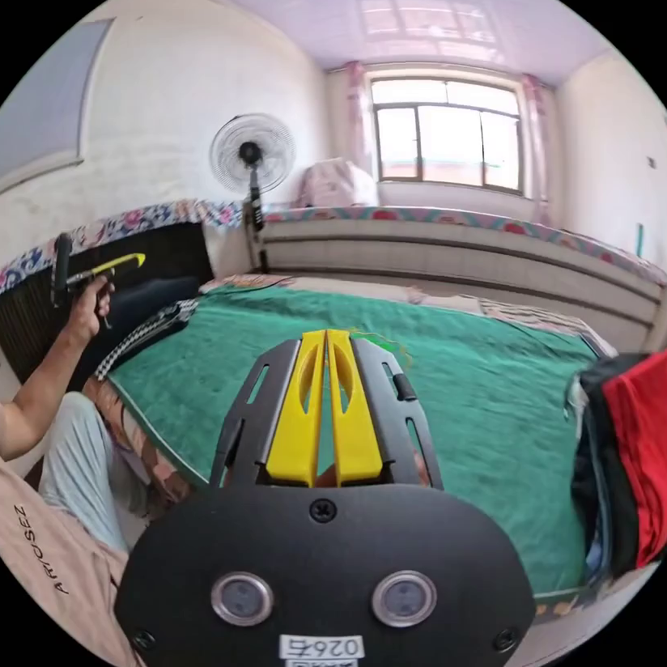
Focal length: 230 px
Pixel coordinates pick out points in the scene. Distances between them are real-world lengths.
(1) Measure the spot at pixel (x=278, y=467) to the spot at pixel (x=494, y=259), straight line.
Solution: 1.567 m.
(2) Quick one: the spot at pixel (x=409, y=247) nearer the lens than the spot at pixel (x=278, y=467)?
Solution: No.
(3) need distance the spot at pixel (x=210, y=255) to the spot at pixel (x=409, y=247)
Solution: 1.306 m.
